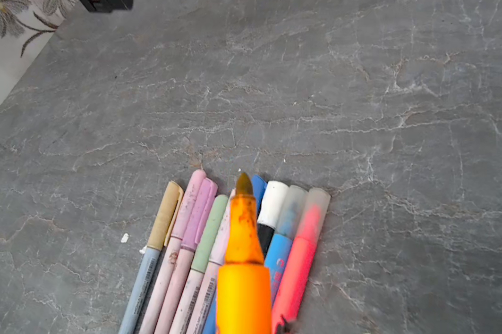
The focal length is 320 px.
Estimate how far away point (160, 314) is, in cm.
23.7
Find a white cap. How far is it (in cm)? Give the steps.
Position in the image: (275, 193)
Endpoints: (265, 224), (279, 181)
Span in pixels = sqrt((279 - 265)^2 + (224 - 181)^2) = 45 px
Real span: about 3.1 cm
Depth = focal length * real span / span in pixels = 320 * 3.1 / 45 = 22.0 cm
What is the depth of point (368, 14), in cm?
28.4
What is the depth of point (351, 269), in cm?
20.2
